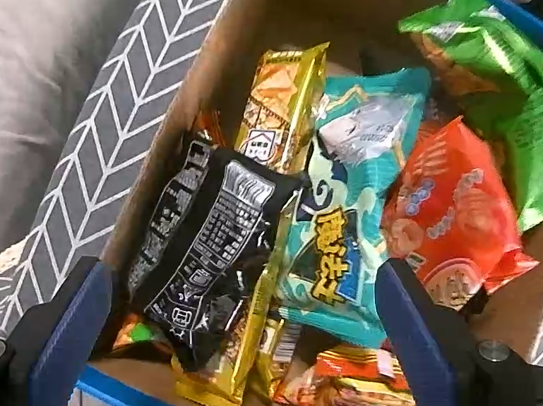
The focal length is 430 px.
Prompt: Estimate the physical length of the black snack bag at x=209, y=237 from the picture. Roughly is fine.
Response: roughly 9 centimetres

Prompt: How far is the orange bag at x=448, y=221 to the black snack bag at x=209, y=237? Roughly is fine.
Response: roughly 12 centimetres

